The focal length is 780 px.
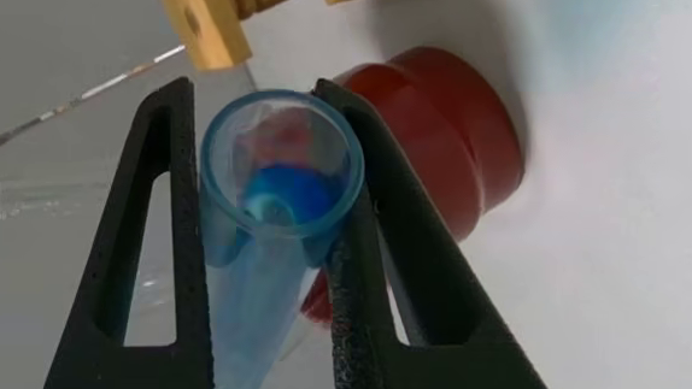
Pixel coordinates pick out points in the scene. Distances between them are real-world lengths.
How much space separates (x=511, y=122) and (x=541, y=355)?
0.407ft

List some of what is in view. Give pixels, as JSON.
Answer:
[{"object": "tube", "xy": [254, 298]}]

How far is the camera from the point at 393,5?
0.319m

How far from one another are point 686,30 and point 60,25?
329mm

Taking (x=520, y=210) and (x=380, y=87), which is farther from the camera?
(x=520, y=210)

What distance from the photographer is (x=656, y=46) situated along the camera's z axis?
23.0cm

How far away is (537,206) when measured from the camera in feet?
1.029

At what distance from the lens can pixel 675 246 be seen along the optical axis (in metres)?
0.267

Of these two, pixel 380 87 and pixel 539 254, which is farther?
pixel 539 254

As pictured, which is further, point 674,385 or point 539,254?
point 539,254

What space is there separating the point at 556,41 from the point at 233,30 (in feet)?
0.334

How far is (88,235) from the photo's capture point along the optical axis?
450 mm

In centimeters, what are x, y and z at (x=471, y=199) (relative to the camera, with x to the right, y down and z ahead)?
(4.3, 0.1, 29.1)

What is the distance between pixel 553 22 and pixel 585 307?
0.122 metres

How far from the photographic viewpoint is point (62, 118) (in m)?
0.433

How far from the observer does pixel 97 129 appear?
0.445 meters

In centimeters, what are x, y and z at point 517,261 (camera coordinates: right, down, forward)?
(6.9, 2.7, 34.6)

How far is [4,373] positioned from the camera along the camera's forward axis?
1.429ft
